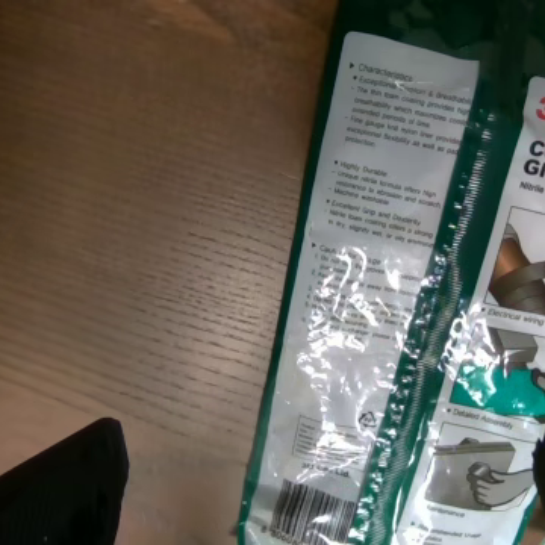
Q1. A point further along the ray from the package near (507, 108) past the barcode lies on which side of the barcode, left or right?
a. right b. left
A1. b.

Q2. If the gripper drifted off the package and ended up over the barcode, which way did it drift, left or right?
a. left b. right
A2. a.

